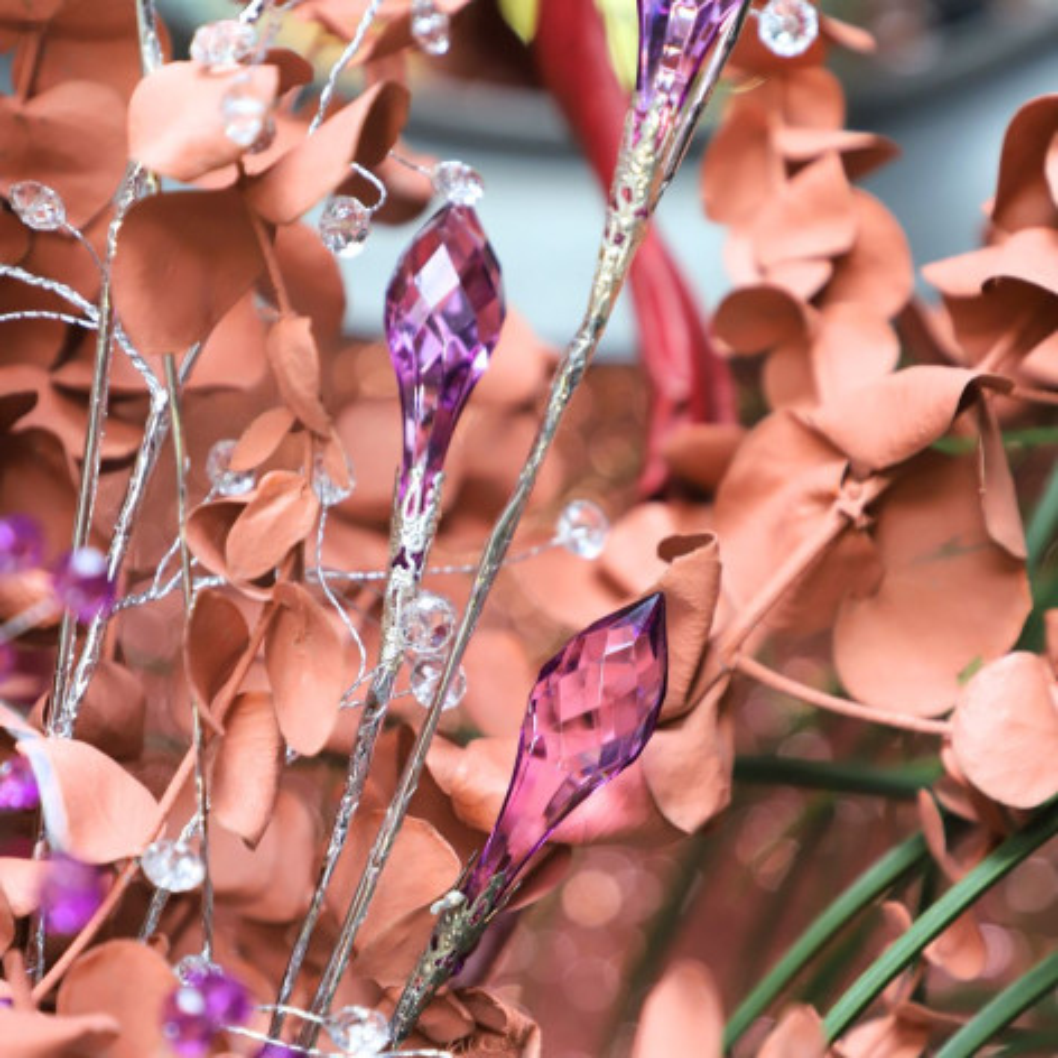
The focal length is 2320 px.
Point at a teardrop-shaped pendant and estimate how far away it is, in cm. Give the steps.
Location: (442, 330)
Edge pixels: (402, 496), (458, 207)
Span in the image = sqrt((458 - 402)^2 + (496 - 207)^2) = 294 px
Actual span: about 4.8 cm
Distance = focal length * actual span / span in the image = 2320 * 4.8 / 294 = 37.9 cm
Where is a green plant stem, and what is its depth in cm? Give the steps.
Location: (828, 931)
Edge pixels: (725, 1034), (922, 837)
Span in the image = sqrt((922 - 725)^2 + (1034 - 837)^2) = 279 px
Actual span: about 5.8 cm
Distance = focal length * actual span / span in the image = 2320 * 5.8 / 279 = 48.2 cm
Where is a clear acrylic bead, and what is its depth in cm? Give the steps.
Location: (223, 43)
Edge pixels: (191, 52), (256, 36)
Span in the image = sqrt((256 - 191)^2 + (52 - 36)^2) = 67 px
Actual span: about 1.1 cm
Distance = focal length * actual span / span in the image = 2320 * 1.1 / 67 = 38.1 cm
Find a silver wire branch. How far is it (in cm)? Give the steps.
Location: (507, 523)
Edge pixels: (305, 1041), (662, 113)
Span in the image = sqrt((662 - 305)^2 + (1041 - 113)^2) = 994 px
Actual span: about 16.1 cm
Distance = focal length * actual span / span in the image = 2320 * 16.1 / 994 = 37.6 cm
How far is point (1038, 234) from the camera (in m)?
0.471
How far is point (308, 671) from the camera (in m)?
0.402
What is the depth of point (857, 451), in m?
0.461
